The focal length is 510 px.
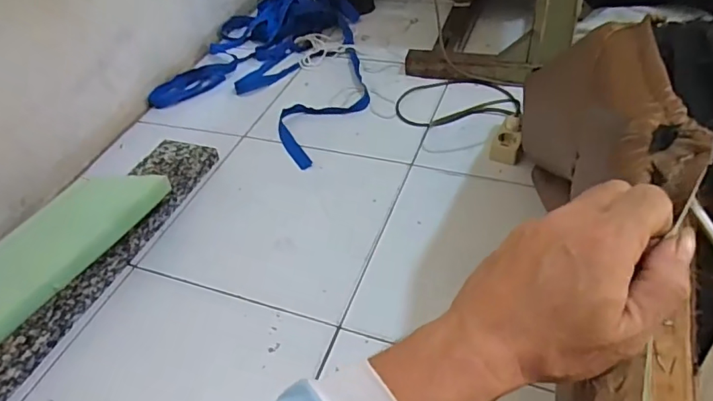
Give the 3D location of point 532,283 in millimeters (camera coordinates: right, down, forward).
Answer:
(95, 45, 284)

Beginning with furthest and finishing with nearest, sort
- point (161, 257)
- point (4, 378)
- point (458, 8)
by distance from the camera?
point (458, 8) → point (161, 257) → point (4, 378)

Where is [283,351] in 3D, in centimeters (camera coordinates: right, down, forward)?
(-10.9, 22.3, 75.4)

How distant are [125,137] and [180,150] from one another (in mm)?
225

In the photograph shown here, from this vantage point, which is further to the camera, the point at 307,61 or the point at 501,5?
the point at 501,5

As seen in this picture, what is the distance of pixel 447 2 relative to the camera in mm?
1426

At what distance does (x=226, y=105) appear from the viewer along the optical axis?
1.22 meters

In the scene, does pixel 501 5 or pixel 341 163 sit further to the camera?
pixel 501 5

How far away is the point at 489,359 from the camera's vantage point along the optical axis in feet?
0.90

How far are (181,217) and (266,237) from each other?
7.36 inches

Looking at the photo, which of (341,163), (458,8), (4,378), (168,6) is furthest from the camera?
(458,8)

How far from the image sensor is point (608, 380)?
29.0cm

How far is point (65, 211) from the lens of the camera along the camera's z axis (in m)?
0.88

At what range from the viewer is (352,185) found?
1.00m

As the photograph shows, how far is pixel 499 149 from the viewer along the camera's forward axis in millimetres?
1004

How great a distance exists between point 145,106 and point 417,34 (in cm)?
74.7

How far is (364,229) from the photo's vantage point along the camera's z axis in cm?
91.3

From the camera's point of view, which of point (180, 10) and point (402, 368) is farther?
point (180, 10)

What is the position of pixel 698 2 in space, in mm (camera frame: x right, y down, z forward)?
(718, -416, 1096)

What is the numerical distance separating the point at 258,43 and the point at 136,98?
14.70 inches

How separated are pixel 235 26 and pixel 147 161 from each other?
2.159ft

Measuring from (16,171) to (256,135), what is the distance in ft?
1.59

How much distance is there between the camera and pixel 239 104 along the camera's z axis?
121.5 cm
